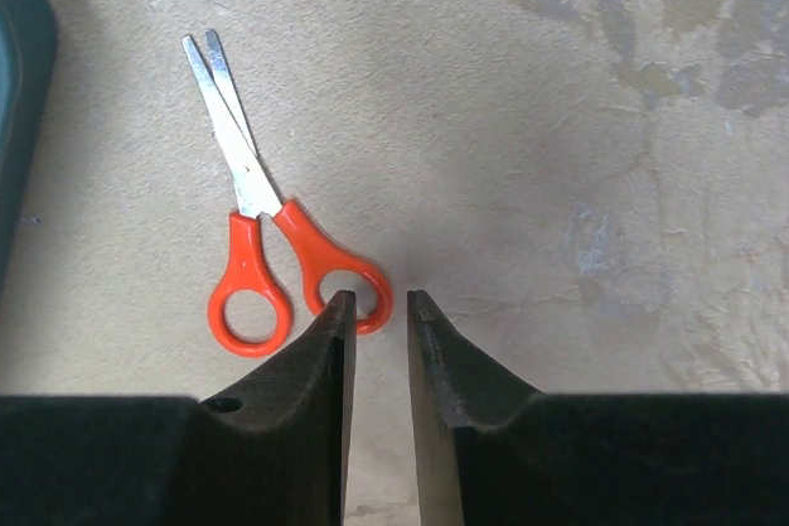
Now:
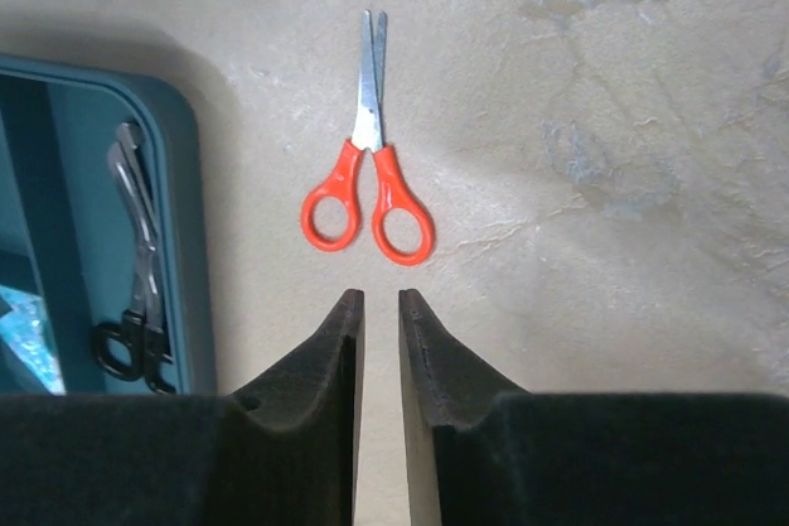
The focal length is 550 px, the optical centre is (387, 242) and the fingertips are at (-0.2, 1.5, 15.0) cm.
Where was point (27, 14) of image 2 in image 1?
out of view
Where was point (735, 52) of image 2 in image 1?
[780, 190]
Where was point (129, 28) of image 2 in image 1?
out of view
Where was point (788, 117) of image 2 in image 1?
[785, 261]
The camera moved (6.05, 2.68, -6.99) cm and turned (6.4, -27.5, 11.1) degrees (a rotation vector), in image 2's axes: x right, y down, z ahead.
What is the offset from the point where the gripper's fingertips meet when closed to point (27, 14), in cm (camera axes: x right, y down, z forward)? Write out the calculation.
In image 1: out of view, so can't triangulate
Depth ≈ 21.9 cm
Right of the camera ≈ -14.6 cm
Down from the camera ≈ -9.2 cm
Offset = (right, down, depth) - fingertips = (-14.6, -9.2, 21.9) - (-0.2, 1.5, 15.0) = (-14.4, -10.7, 6.9) cm
Between the fingers? no
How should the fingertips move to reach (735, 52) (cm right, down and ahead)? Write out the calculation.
In image 1: (780, 190)
Lens distortion: small
Corrected for the turn = (780, 190) rotated by (-6.4, 27.5, -11.1) degrees = (1413, 68)
Disparity in x = 1413 - 735 = 678 px
Pixels from centre = 1413 - 387 = 1026 px
Depth = (focal length * move right - pixels from centre * move ahead) / disparity = (550 * 6.05 - 1026 * (-6.99)) / 678 = (3327.5 - (-7171.74)) / 678 = 10499.24 / 678 = 15.5 cm
Right of the camera ≈ 10.0 cm
Down from the camera ≈ -5.4 cm
Offset = (right, down, depth) - fingertips = (10.0, -5.4, 15.5) - (-0.2, 1.5, 15.0) = (10.2, -6.9, 0.5) cm
Between the fingers? no
